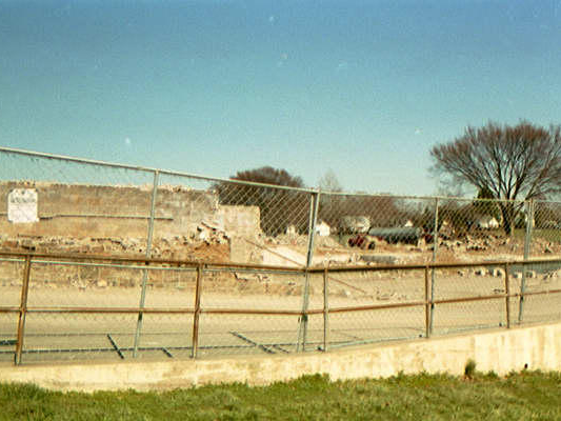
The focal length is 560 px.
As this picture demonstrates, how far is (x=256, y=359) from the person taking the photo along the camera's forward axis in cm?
630

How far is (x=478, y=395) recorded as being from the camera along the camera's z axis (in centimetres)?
667

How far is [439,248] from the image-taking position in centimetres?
1036

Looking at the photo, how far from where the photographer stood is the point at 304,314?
676cm

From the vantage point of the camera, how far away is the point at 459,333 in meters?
8.32

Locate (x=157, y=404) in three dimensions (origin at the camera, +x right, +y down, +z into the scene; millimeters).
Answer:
(-1157, 1824, 5275)

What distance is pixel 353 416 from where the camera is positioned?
5.42 m

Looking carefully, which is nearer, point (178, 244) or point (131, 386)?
point (131, 386)

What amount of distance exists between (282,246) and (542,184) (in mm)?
35144

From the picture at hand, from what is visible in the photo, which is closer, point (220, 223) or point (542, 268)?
point (542, 268)

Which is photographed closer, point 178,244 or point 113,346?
point 113,346

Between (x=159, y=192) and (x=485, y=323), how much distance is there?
10.7 meters

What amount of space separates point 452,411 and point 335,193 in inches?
113

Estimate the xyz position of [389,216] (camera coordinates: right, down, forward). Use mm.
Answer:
(1670, 89, 8659)

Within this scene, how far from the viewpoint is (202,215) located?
19.0 meters

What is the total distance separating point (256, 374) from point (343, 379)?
1.19 metres

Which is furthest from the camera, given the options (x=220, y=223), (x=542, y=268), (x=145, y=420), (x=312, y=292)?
(x=220, y=223)

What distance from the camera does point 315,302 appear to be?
14.9 m

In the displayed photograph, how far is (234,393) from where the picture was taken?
19.1 feet

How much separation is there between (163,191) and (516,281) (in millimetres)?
11675

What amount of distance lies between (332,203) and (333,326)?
2.67 m

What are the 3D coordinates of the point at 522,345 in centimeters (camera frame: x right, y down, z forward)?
(373, 209, 880)

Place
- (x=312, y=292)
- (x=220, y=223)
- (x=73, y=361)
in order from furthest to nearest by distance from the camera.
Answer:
(x=220, y=223) > (x=312, y=292) > (x=73, y=361)
